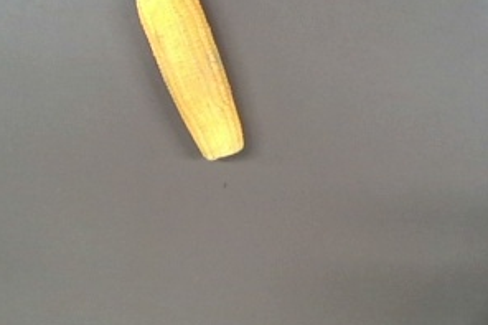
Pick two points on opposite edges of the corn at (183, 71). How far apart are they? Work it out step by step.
Actual span ≈ 4.9 cm
Endpoints: (163, 79), (220, 57)
Apparent span = √((220 − 163)² + (79 − 57)²) = 61 px
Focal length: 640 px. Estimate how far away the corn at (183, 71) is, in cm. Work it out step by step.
Depth = focal length × actual span ÷ apparent span = 640 × 4.9 ÷ 61 = 51.4 cm
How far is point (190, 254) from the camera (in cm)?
57.5
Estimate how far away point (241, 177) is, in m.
0.568
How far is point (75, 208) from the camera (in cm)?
56.9
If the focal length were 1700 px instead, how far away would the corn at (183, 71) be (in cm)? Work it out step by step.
Depth = focal length × actual span ÷ apparent span = 1700 × 4.9 ÷ 61 = 136.6 cm
